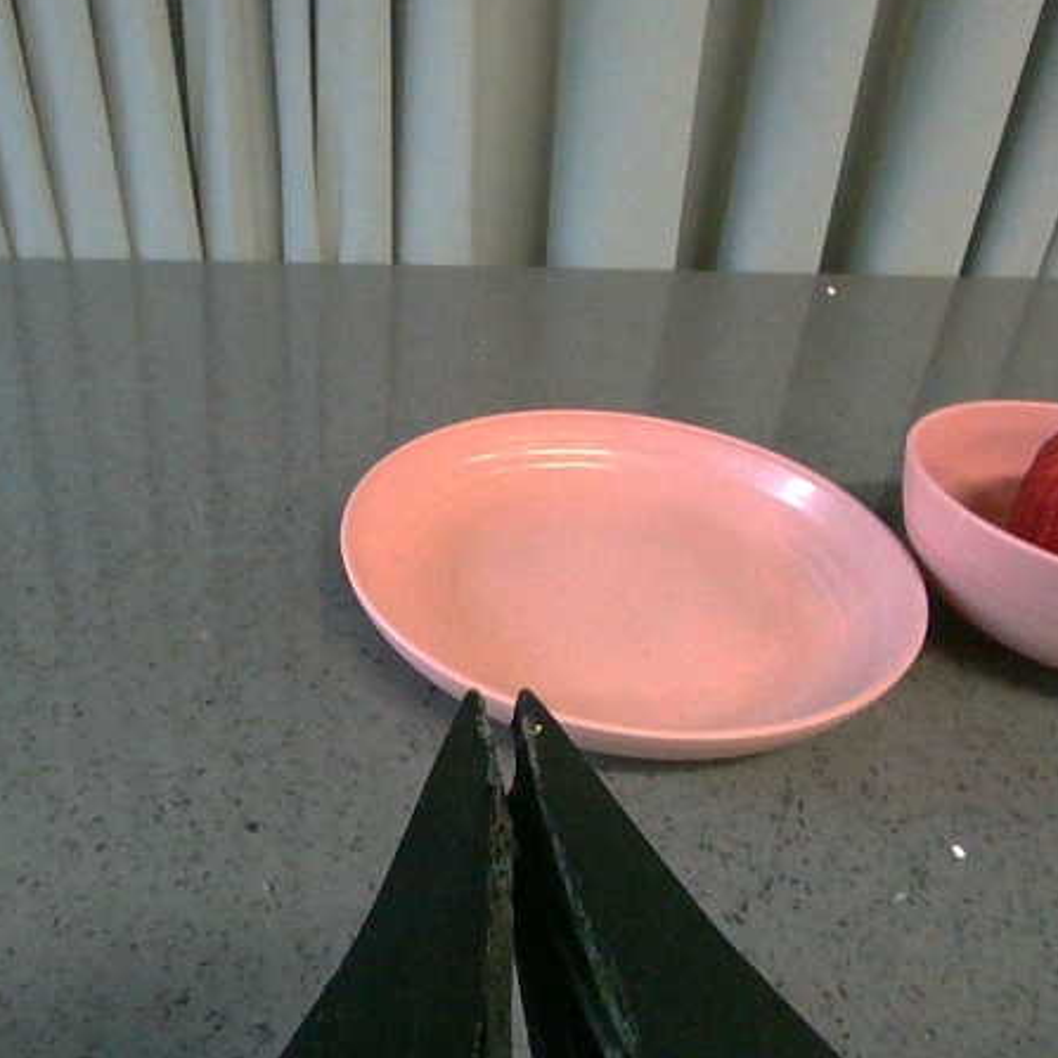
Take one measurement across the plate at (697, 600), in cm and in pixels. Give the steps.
Actual span ≈ 18.4 cm
Edges: (348, 499), (905, 666)
Apparent span = sqrt((905 - 348)^2 + (666 - 499)^2) = 581 px
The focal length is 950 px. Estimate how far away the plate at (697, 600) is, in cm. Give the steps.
Depth = focal length * actual span / apparent span = 950 * 18.4 / 581 = 30.1 cm
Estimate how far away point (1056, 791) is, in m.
0.26
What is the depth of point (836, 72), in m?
0.63
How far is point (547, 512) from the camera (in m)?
0.38
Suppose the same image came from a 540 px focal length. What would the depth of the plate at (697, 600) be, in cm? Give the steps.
Depth = focal length * actual span / apparent span = 540 * 18.4 / 581 = 17.1 cm
